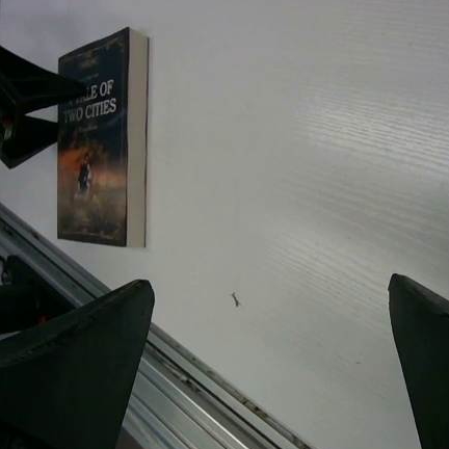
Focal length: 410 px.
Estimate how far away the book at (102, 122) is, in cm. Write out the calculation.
Actual size ≈ 20.5 cm
Opposite edges: (101, 243), (103, 38)
Apparent size = √((103 − 101)² + (243 − 38)²) = 205 px
Distance from the camera = focal length × actual size ÷ apparent size = 410 × 20.5 ÷ 205 = 41.0 cm
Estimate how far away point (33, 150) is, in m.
0.455
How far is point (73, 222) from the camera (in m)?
0.453
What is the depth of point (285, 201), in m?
0.307
